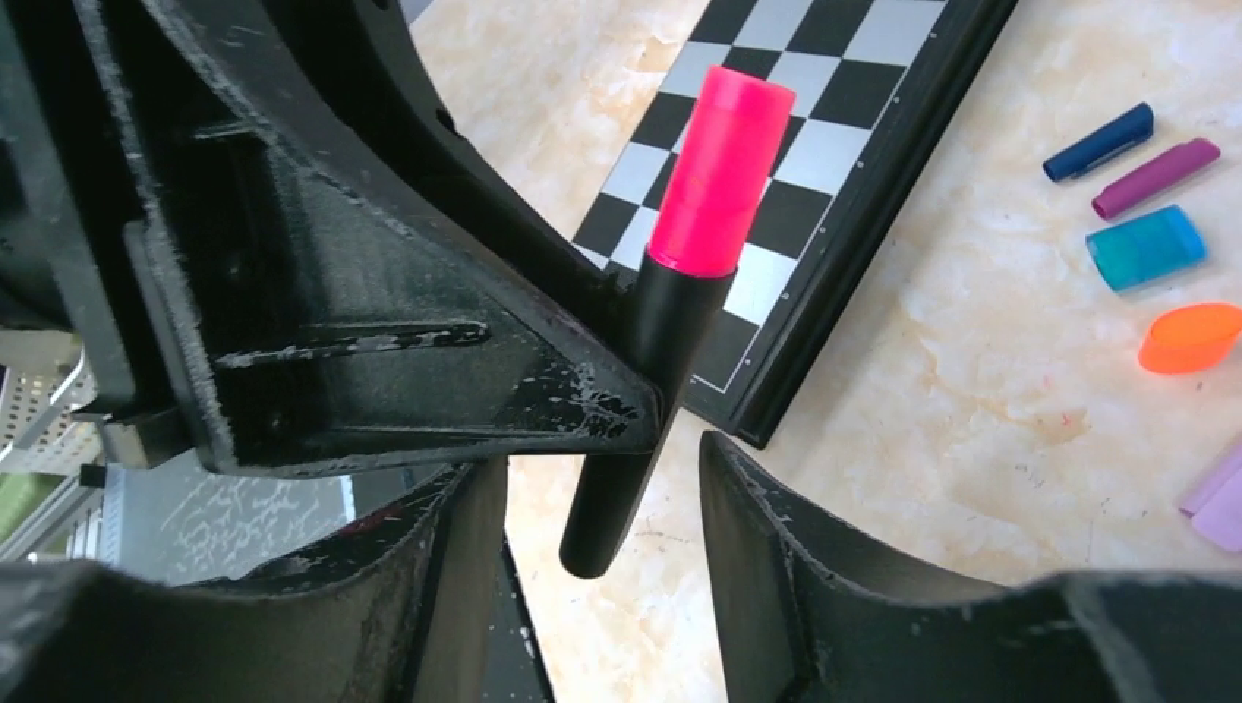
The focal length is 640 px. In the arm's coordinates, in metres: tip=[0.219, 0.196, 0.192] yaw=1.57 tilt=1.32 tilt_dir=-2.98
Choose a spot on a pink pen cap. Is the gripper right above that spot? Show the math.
Pink pen cap: pixel (1192, 154)
Where the gripper would land: (604, 443)
Gap right in the image ≈ 0.172 m
Gap up in the image ≈ 0.132 m
Image right, in the arm's axes = (cos(yaw), sin(yaw)) = (cos(1.57), sin(1.57)) = (0.001, 1.000)
Image up, in the arm's axes = (-sin(yaw), cos(yaw)) = (-1.000, 0.001)
Move = gap right · image right + gap up · image up = 0.172 · (0.001, 1.000) + 0.132 · (-1.000, 0.001) = (-0.132, 0.172) m
New position = tip + move = (0.219, 0.196) + (-0.132, 0.172) = (0.087, 0.368) m
Distance to move = √((-0.132)² + 0.172²) = 0.217 m
Lined up (within 0.02 m)? 0.217 ≥ 0.02, so no
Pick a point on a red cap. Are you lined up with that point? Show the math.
Red cap: pixel (738, 117)
Where the gripper would land: (604, 443)
Gap right in the image ≈ 0.056 m
Gap up in the image ≈ 0.031 m
Image right, in the arm's axes = (cos(yaw), sin(yaw)) = (cos(1.57), sin(1.57)) = (0.001, 1.000)
Image up, in the arm's axes = (-sin(yaw), cos(yaw)) = (-1.000, 0.001)
Move = gap right · image right + gap up · image up = 0.056 · (0.001, 1.000) + 0.031 · (-1.000, 0.001) = (-0.031, 0.056) m
New position = tip + move = (0.219, 0.196) + (-0.031, 0.056) = (0.188, 0.252) m
Distance to move = √((-0.031)² + 0.056²) = 0.064 m
Lined up (within 0.02 m)? 0.064 ≥ 0.02, so no
